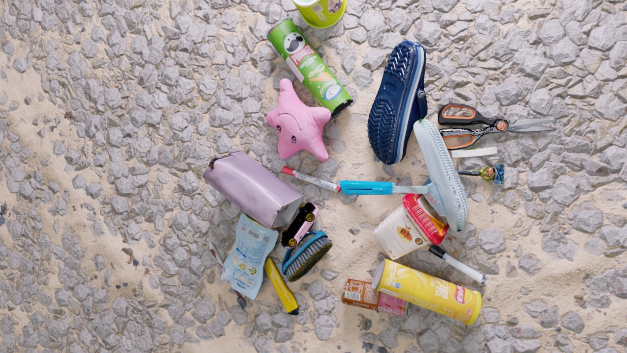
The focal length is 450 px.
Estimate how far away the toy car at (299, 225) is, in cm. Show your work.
Opposite edges: (315, 203), (284, 247)
Physical size across the view: about 12.4 cm
Size in pixels = sqrt((315 - 284)^2 + (247 - 203)^2) = 54 px
Depth = focal length * physical size / size in pixels = 450 * 12.4 / 54 = 103.3 cm
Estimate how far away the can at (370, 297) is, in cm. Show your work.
Opposite edges: (342, 290), (407, 304)
Physical size across the view: about 14.9 cm
Size in pixels = sqrt((407 - 342)^2 + (304 - 290)^2) = 66 px
Depth = focal length * physical size / size in pixels = 450 * 14.9 / 66 = 101.6 cm
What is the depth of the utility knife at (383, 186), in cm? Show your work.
Opposite edges: (339, 187), (427, 187)
Physical size across the view: about 18.5 cm
Size in pixels = 427 - 339 = 88 px
Depth = focal length * physical size / size in pixels = 450 * 18.5 / 88 = 94.6 cm
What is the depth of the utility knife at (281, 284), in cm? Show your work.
Opposite edges: (266, 259), (296, 315)
Physical size across the view: about 15.3 cm
Size in pixels = sqrt((296 - 266)^2 + (315 - 259)^2) = 64 px
Depth = focal length * physical size / size in pixels = 450 * 15.3 / 64 = 107.6 cm
